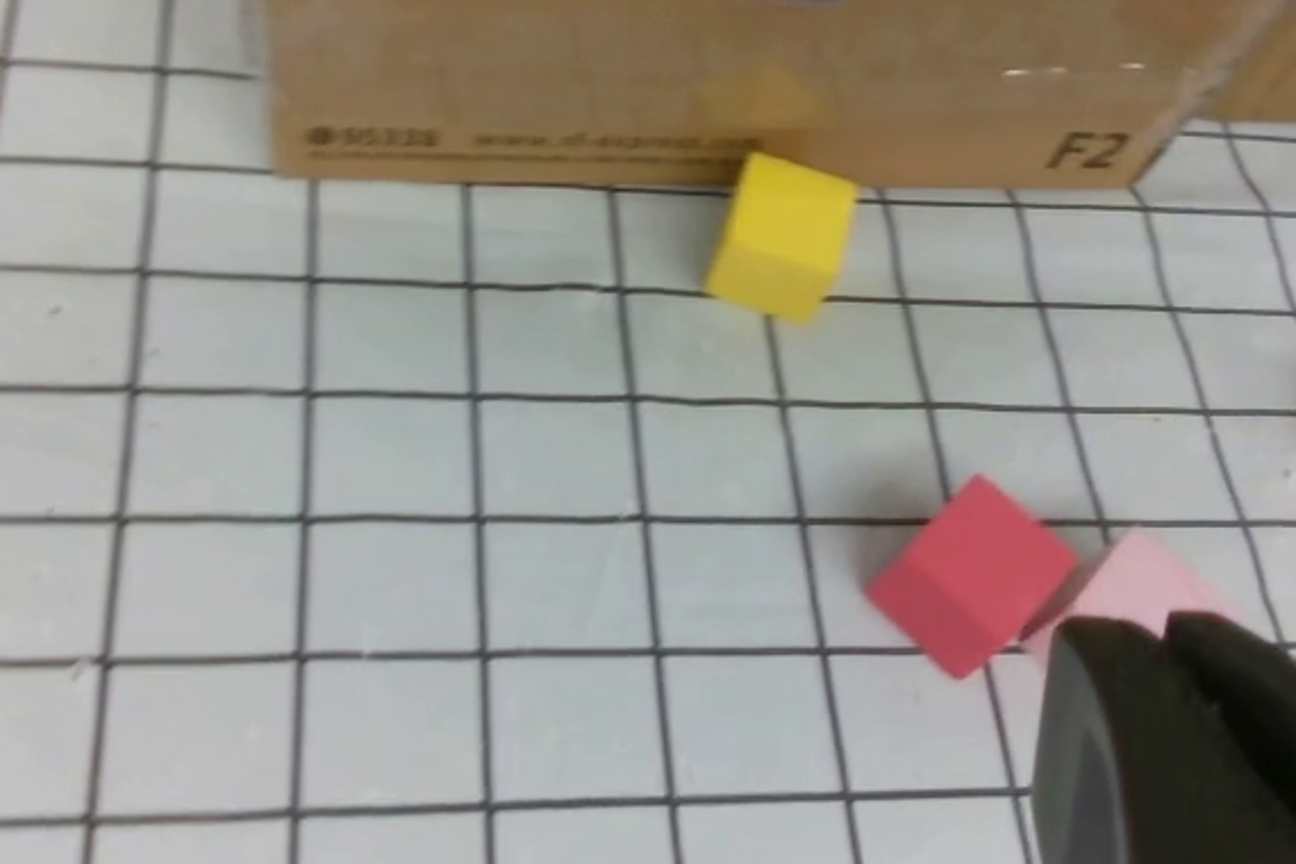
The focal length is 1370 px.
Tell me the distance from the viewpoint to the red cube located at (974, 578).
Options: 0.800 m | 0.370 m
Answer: 0.370 m
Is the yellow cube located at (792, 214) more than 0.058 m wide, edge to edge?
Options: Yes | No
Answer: No
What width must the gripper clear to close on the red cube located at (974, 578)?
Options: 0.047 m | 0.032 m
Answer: 0.047 m
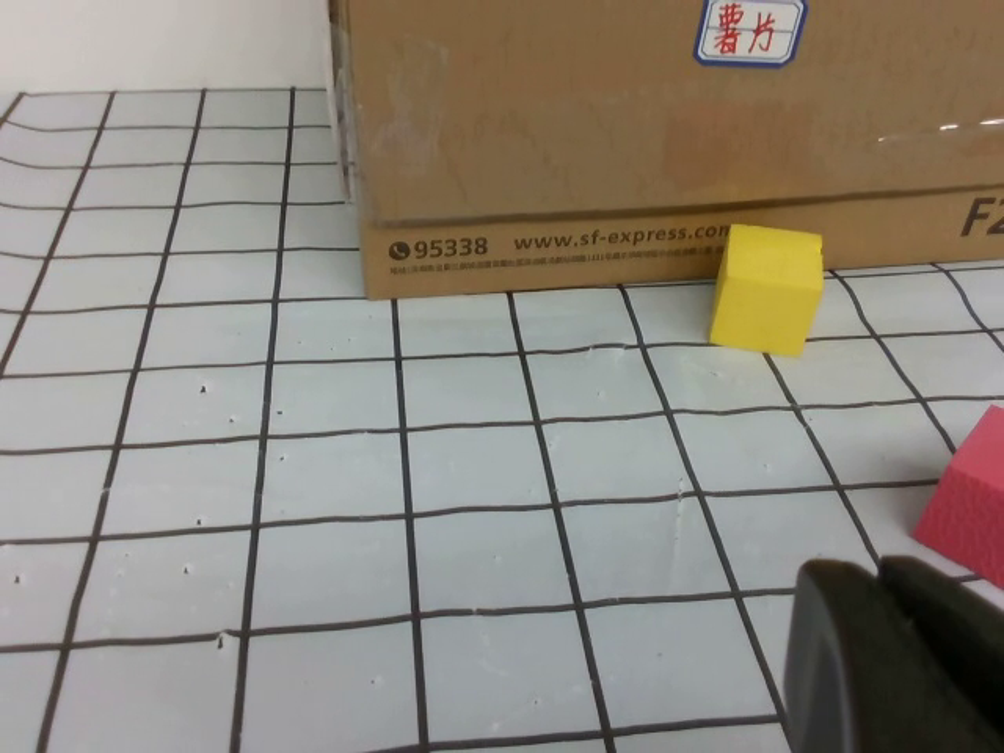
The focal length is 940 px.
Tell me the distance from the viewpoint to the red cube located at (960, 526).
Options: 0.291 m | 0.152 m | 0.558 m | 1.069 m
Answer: 0.291 m
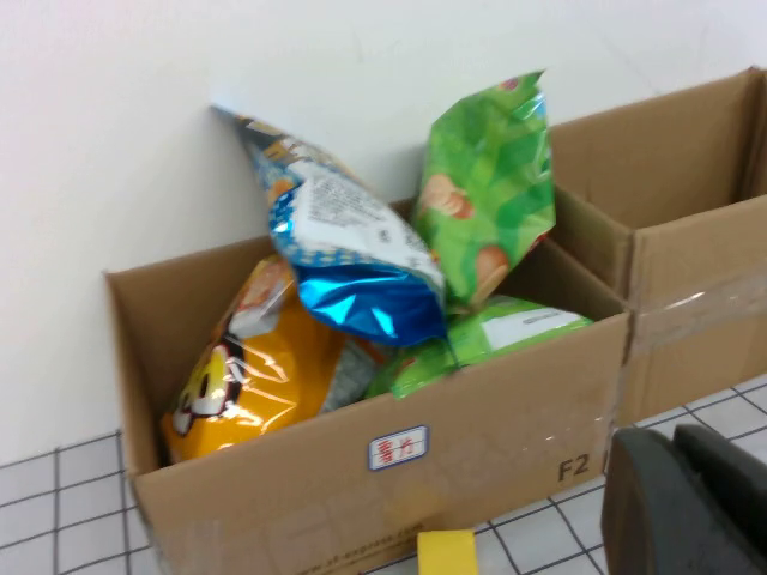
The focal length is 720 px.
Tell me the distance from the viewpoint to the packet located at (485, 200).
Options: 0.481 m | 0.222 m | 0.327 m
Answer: 0.481 m
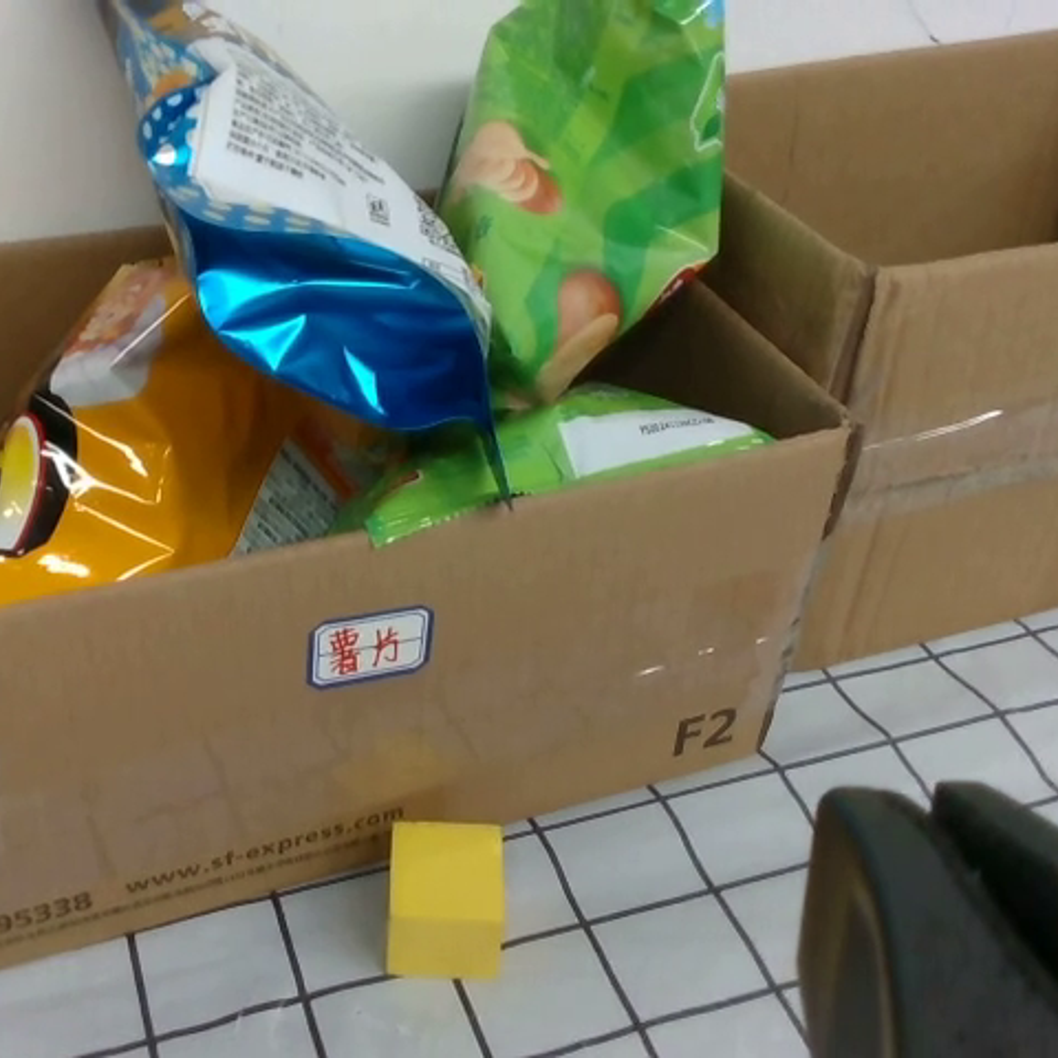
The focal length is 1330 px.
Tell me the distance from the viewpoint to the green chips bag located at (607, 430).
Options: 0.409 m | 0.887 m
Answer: 0.409 m
